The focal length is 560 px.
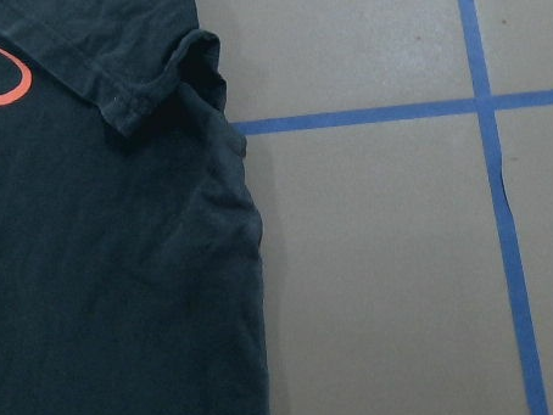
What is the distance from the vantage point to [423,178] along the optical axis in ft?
1.095

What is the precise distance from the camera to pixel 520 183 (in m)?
0.325

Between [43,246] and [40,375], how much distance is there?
77 mm

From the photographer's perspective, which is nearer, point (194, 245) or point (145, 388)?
point (145, 388)

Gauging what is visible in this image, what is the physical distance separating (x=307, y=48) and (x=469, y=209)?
0.485 ft

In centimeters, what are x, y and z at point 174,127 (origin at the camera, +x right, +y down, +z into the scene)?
(-6.5, -5.1, 35.9)

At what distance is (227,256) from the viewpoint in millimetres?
328

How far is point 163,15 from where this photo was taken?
14.75 inches

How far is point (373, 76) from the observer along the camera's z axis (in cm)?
35.9

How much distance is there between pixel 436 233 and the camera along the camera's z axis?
32.2 centimetres

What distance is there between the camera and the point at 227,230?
0.331 m

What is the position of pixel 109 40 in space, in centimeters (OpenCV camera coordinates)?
(-11.3, -11.3, 38.1)

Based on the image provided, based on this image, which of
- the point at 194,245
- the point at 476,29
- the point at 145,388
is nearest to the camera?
the point at 145,388

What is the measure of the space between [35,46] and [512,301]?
1.140 ft

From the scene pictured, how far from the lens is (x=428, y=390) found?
297 mm

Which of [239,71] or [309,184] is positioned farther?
[239,71]

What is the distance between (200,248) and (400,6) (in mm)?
206

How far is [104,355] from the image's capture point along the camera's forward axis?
1.054 ft

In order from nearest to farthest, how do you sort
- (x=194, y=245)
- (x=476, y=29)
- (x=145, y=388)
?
(x=145, y=388)
(x=194, y=245)
(x=476, y=29)

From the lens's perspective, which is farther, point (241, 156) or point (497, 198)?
point (241, 156)

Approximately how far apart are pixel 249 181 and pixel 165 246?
0.064 m

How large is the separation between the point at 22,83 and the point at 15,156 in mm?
55

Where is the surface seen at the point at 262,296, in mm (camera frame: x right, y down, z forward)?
(-8, 51, 321)
